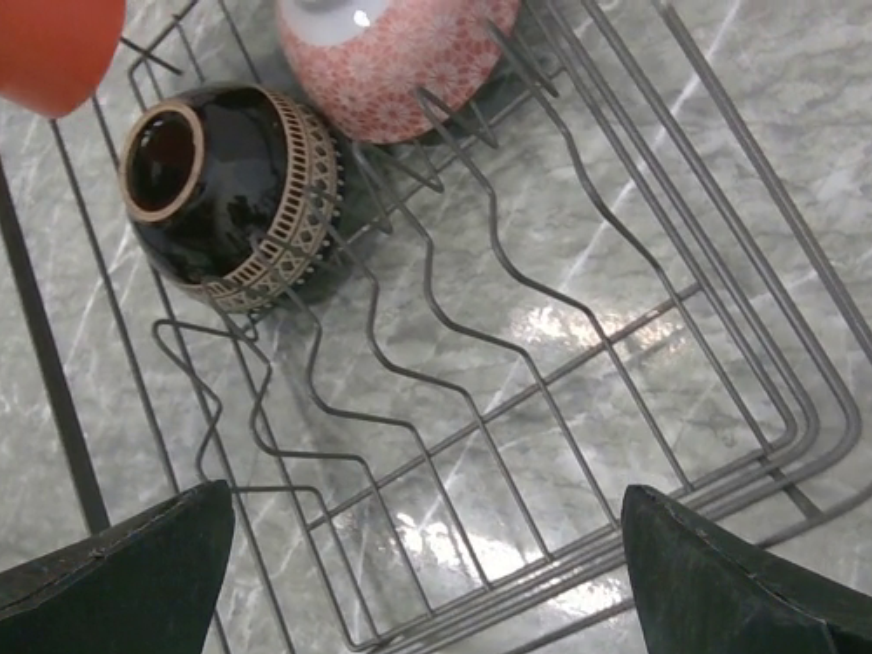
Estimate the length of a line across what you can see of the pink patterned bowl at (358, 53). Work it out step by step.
Real size ≈ 8.5 cm
Edges: (295, 71), (490, 71)
Size in the image = 490 − 295 = 195 px
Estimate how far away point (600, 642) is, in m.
0.280
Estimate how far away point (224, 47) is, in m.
0.405
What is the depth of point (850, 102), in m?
0.248
